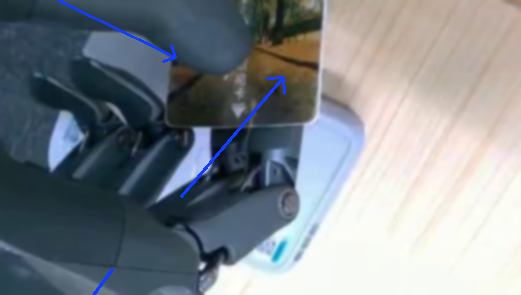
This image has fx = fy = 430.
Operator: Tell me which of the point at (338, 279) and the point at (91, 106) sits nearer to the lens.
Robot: the point at (91, 106)
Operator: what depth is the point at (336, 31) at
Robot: 8.4 inches
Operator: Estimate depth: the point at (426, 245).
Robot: 9.5 inches
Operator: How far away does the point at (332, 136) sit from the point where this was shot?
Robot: 8.5 inches
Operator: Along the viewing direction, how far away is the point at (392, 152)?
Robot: 8.9 inches
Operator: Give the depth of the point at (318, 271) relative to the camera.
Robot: 9.7 inches
